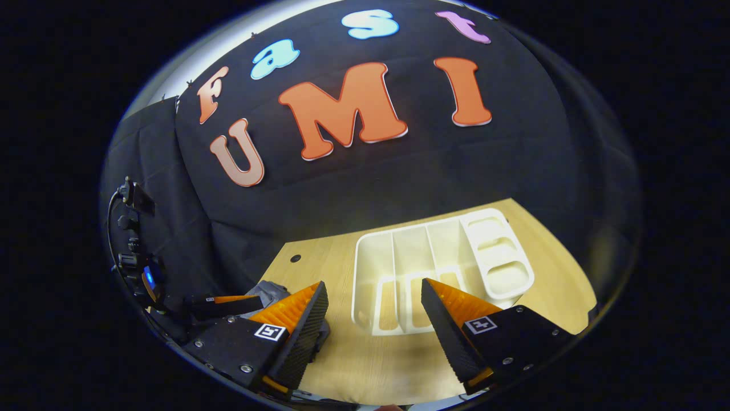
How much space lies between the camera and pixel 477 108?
0.406 metres

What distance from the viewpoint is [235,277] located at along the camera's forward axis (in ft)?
2.723

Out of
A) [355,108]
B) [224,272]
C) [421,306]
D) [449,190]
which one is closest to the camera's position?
[421,306]

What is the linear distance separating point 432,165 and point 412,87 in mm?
295

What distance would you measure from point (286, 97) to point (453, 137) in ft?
1.846

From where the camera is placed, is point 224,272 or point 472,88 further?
point 224,272

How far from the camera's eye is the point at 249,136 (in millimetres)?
545

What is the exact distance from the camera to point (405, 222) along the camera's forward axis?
734mm

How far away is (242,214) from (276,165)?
42.8cm

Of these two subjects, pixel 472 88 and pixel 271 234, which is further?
pixel 271 234

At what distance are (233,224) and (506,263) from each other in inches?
46.92

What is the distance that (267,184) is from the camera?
0.676m

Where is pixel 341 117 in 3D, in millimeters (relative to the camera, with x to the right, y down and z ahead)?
(-75, -319, 490)

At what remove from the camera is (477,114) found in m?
0.418

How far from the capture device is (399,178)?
606 millimetres

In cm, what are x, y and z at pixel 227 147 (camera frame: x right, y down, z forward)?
(-60.0, -30.5, 57.3)

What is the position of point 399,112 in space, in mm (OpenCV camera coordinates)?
(97, -325, 462)

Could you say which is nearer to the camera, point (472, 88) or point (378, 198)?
point (472, 88)

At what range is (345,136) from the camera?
1.730 feet

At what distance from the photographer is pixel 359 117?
1.593 ft

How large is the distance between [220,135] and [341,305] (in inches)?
34.69

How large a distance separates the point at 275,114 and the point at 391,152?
0.432 m

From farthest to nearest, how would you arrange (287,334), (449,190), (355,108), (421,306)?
1. (449,190)
2. (355,108)
3. (421,306)
4. (287,334)
